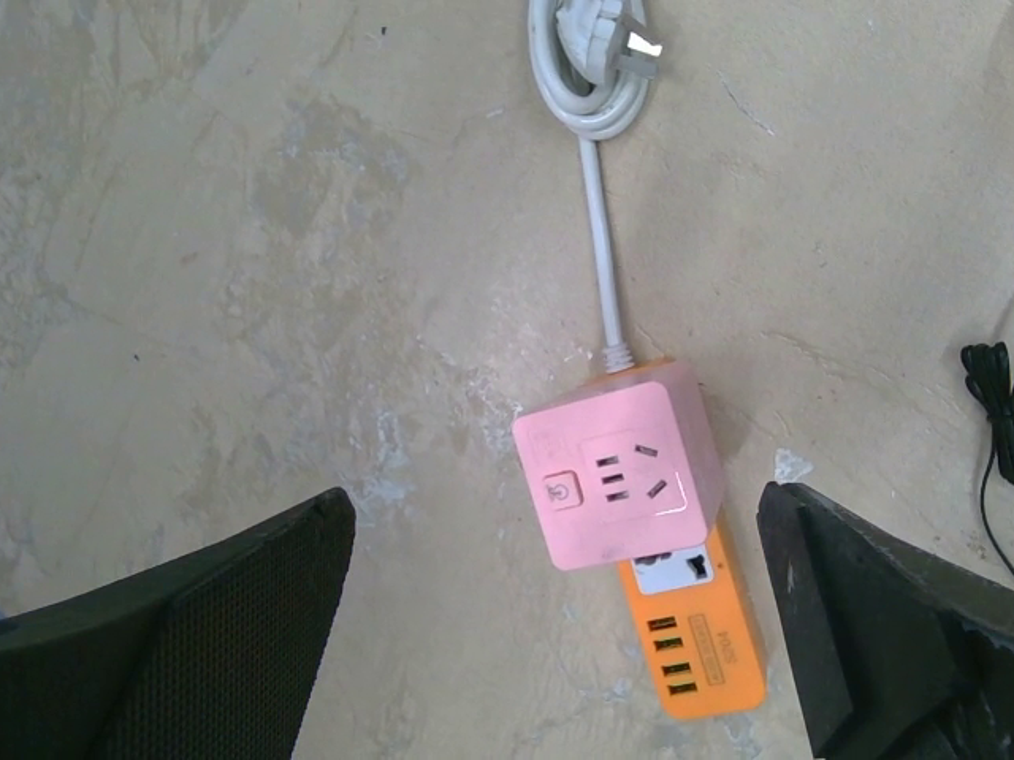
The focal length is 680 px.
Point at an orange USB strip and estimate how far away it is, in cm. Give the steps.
Position in the image: (685, 594)
Opposite edges: (641, 640), (748, 608)
Size in pixels = sqrt((748 - 641)^2 + (640 - 608)^2) = 112 px
Physical size: about 5.0 cm
Depth = focal length * physical size / size in pixels = 680 * 5.0 / 112 = 30.4 cm
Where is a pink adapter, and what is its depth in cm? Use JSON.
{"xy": [620, 459], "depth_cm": 23.3}
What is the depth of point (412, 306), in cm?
34.3
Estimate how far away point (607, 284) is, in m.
0.312
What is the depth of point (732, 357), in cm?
31.0
